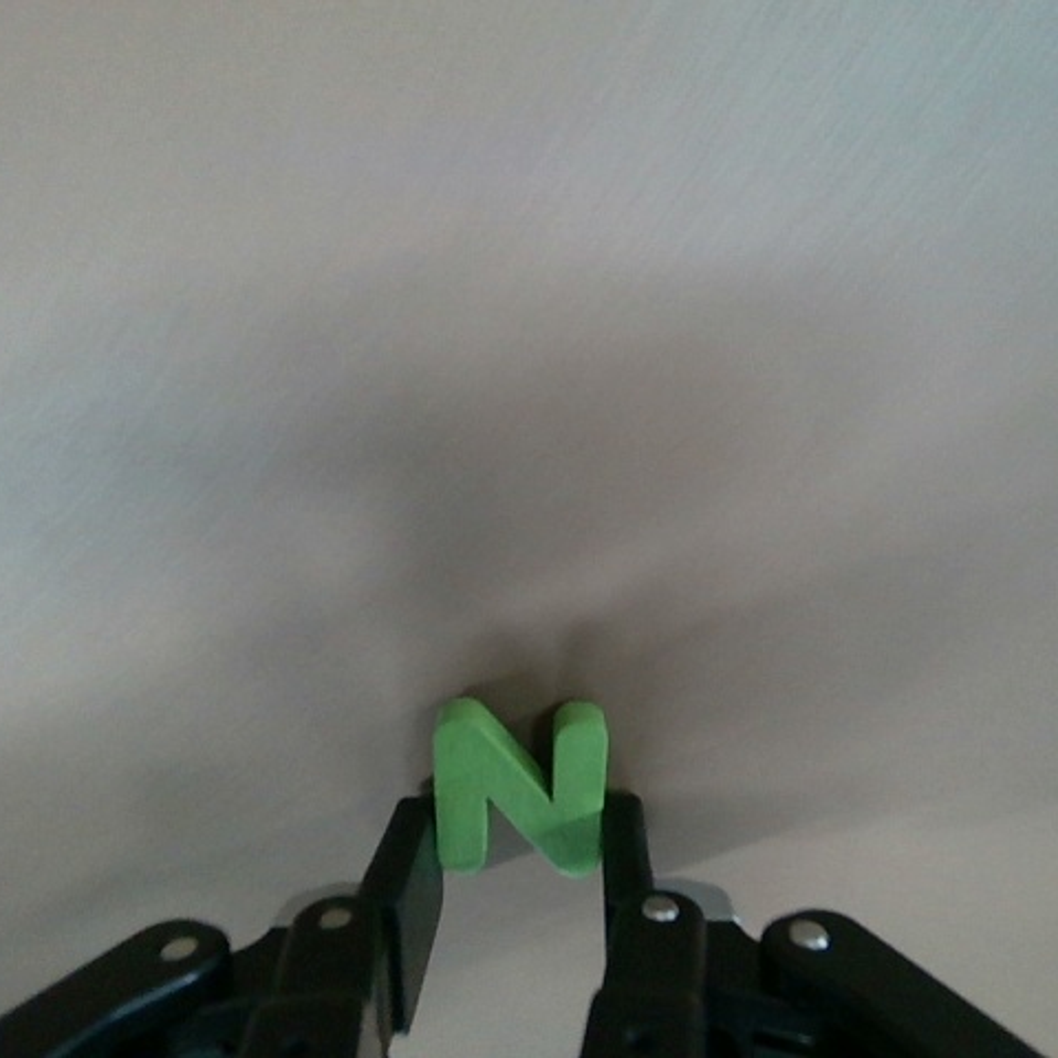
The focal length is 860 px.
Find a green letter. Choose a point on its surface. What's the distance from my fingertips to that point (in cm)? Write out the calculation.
Where the fingertips would meet: pixel (518, 843), depth: about 16.4 cm
Green letter: pixel (483, 765), depth: about 14.1 cm
Forward = object depth - fingertip depth = 14.1 - 16.4 = -2.3 cm
Right of the fingertips: about -0.4 cm
Down from the fingertips: about -2.1 cm
Total distance = sqrt(forward^2 + right^2 + down^2) = sqrt((-2.3)^2 + (-0.4)^2 + (-2.1)^2) = 3.1 cm
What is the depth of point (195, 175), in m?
0.127
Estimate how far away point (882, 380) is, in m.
0.130
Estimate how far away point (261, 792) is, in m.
0.157
